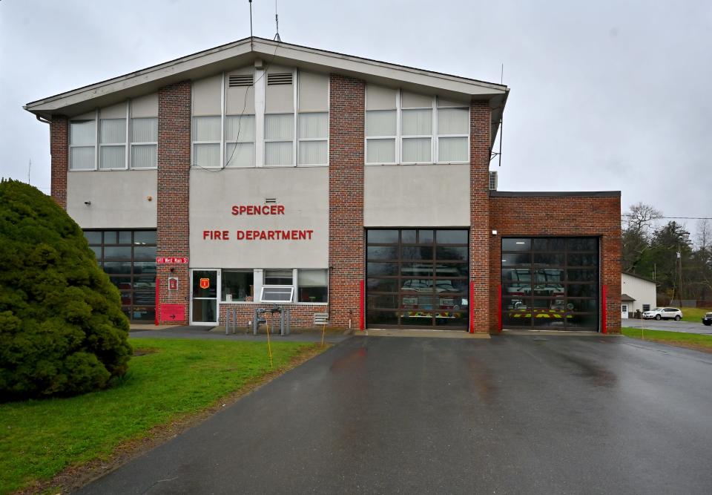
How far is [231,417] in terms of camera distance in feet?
18.7

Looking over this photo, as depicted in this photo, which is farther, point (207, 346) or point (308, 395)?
point (207, 346)

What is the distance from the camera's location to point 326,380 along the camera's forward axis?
787 cm

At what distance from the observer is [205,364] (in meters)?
8.93

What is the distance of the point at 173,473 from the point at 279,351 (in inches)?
258

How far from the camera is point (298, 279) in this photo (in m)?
15.9

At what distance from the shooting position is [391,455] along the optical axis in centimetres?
450

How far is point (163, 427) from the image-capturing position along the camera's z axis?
5262 mm

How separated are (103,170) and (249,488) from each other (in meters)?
16.5

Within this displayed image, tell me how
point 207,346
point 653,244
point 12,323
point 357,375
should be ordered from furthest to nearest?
point 653,244 → point 207,346 → point 357,375 → point 12,323

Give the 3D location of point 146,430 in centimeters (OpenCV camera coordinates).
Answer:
(-237, 207, 506)

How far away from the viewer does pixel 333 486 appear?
12.5ft

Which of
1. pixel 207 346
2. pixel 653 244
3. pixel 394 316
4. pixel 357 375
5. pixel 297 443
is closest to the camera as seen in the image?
pixel 297 443

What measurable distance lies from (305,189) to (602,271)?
1092 cm

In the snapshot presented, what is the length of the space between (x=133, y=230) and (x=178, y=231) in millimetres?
2039

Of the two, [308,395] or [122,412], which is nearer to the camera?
[122,412]

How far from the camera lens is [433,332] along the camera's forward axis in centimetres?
1498

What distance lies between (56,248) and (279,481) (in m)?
5.19

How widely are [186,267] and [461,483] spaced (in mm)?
14360

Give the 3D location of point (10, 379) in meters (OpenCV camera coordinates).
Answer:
(-4.44, 1.70, 5.76)

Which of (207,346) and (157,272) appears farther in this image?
(157,272)

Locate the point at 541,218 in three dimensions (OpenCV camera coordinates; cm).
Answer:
(665, -104, 1605)

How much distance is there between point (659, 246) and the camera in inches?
2386
